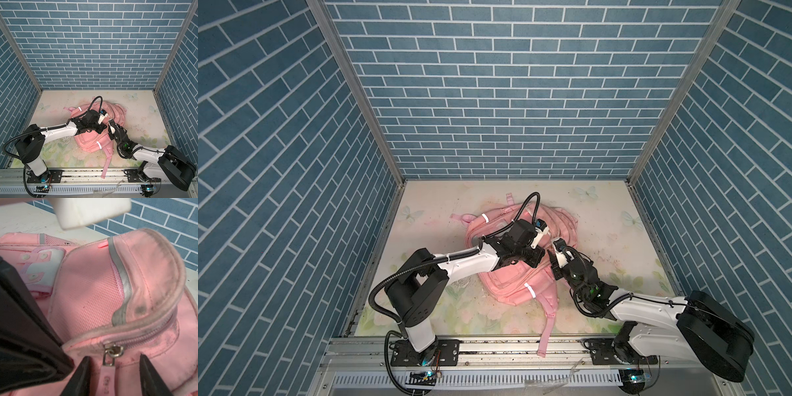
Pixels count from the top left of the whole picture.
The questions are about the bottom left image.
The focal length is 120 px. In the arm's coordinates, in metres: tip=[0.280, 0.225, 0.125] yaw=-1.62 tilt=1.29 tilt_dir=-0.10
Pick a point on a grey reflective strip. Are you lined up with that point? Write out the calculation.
Grey reflective strip: at (124, 281)
Going straight down, the gripper lands at: (96, 393)
Offset right in the picture ≈ 0.006 m
Offset up in the picture ≈ 0.054 m
Picture right, in the arm's axes = (cos(yaw), sin(yaw)) = (cos(-1.62), sin(-1.62)) = (-0.049, -0.999)
Picture up, in the arm's axes = (-sin(yaw), cos(yaw)) = (0.999, -0.049)
Move = offset right * picture right + offset up * picture up = 0.006 * (-0.049, -0.999) + 0.054 * (0.999, -0.049) = (0.054, -0.009) m
New position = tip + move = (0.280, 0.225) + (0.054, -0.009) = (0.334, 0.216) m
Distance to move = sqrt(0.054^2 + (-0.009)^2) = 0.055 m
Lined up (within 0.02 m)? 0.055 >= 0.02, so no
